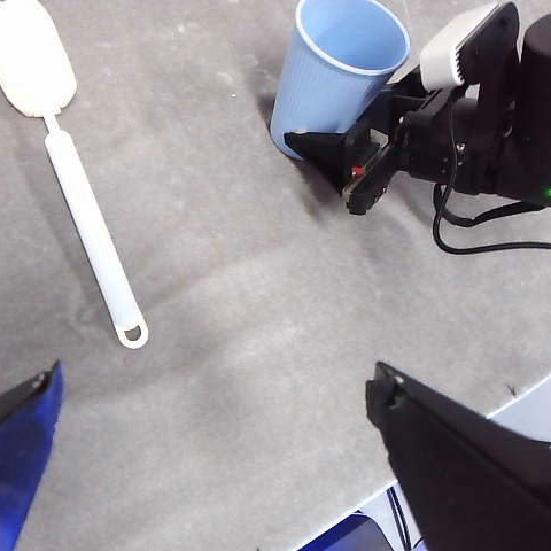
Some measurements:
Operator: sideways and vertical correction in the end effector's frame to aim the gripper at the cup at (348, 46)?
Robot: It's 9.8 centimeters to the right and 9.5 centimeters up in the gripper's frame.
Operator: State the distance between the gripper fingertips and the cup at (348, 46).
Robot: The cup at (348, 46) is 35.7 centimeters away.
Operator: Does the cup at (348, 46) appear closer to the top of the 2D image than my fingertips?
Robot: Yes.
